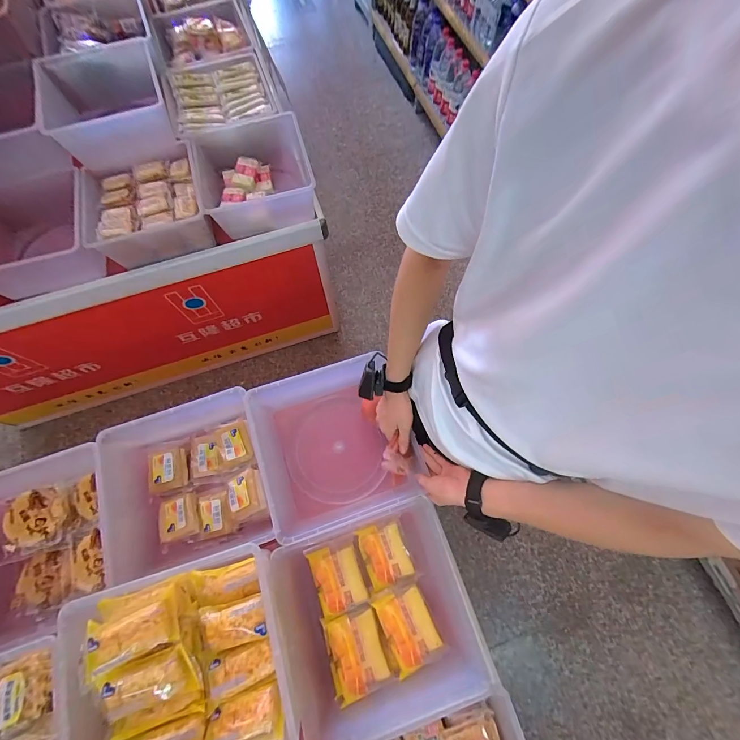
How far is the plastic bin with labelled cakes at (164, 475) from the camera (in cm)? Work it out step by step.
Endpoints: (98, 507), (257, 461)
Physical span: about 33.2 cm
Span in pixels = sqrt((257 - 98)^2 + (507 - 461)^2) = 166 px
Focal length: about 340 px
Depth = focal length * physical span / span in pixels = 340 * 33.2 / 166 = 68.0 cm
